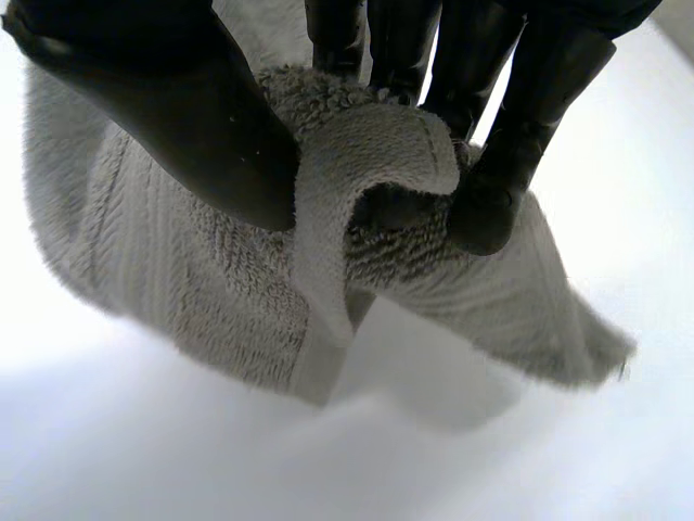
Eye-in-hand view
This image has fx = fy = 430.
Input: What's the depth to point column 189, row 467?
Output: 9.8 inches, roughly.
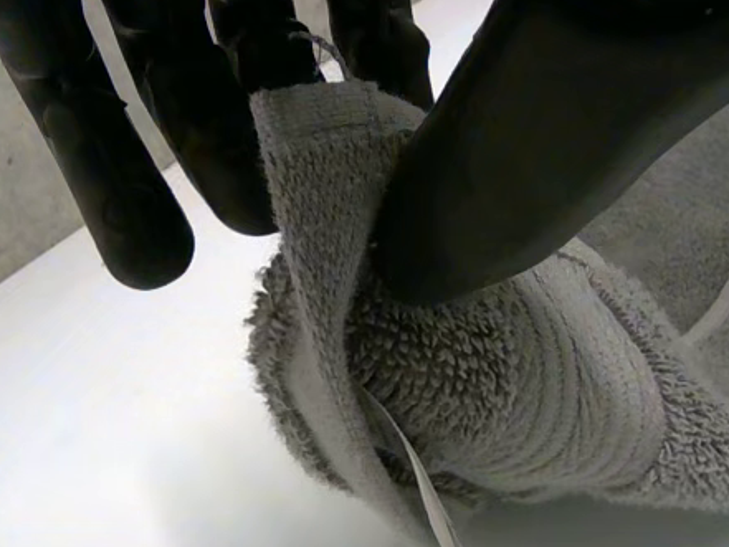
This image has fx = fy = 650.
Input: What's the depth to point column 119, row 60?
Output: 27.3 inches, roughly.
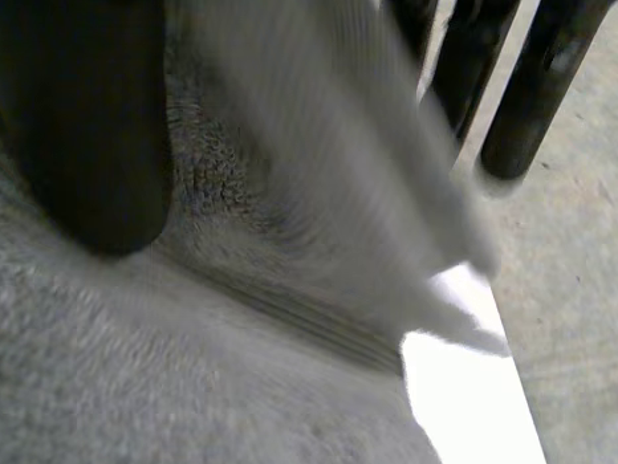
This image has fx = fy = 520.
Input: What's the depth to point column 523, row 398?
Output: 20.1 inches, roughly.
